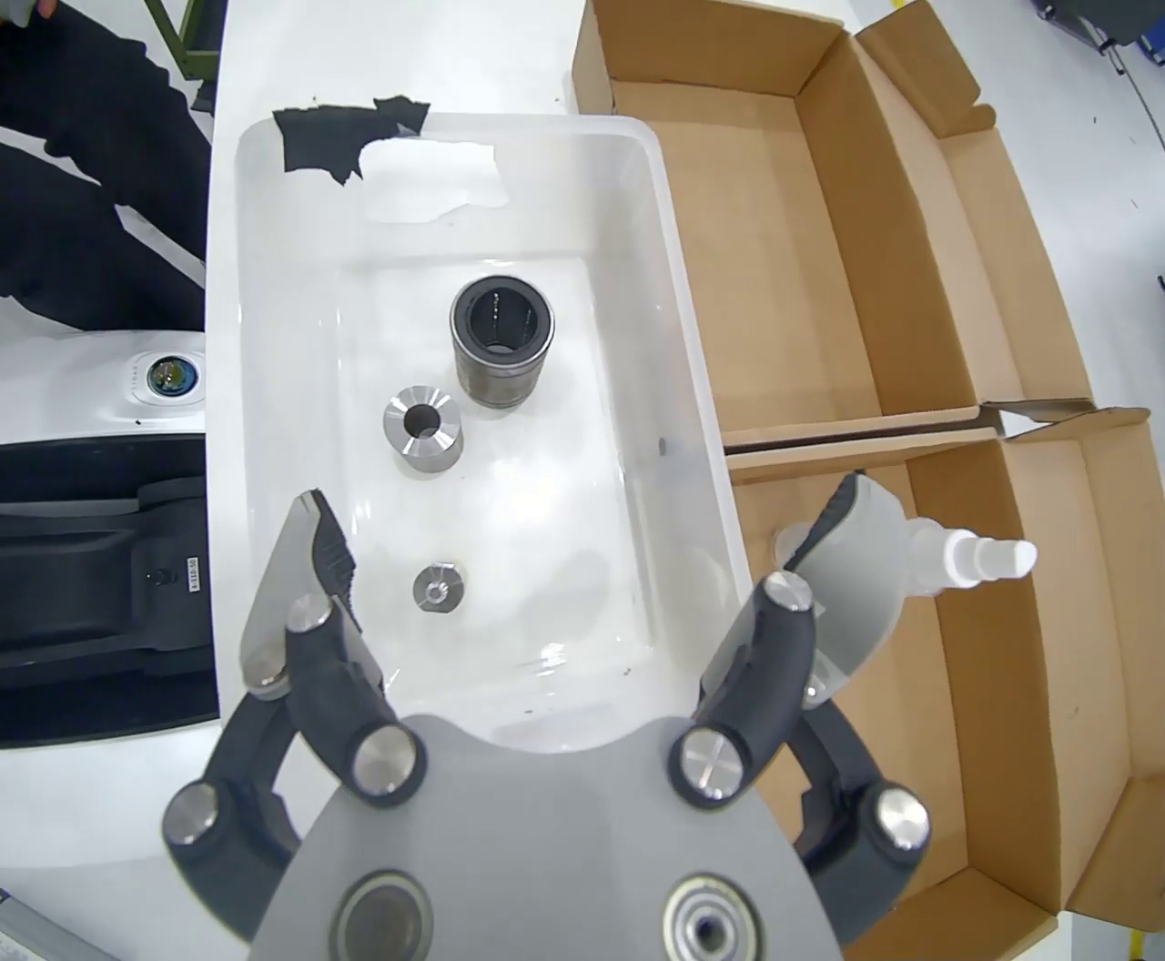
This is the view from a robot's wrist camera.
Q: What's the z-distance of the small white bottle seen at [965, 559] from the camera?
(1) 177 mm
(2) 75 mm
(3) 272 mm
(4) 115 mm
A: 1
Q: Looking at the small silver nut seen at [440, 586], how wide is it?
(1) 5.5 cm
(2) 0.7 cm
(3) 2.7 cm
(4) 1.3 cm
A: 3
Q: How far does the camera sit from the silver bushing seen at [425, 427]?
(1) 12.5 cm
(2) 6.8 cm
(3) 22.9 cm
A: 3
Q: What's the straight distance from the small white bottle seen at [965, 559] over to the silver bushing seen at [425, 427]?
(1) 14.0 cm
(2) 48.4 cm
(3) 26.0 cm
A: 3
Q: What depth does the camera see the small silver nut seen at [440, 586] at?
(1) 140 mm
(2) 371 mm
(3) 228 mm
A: 3
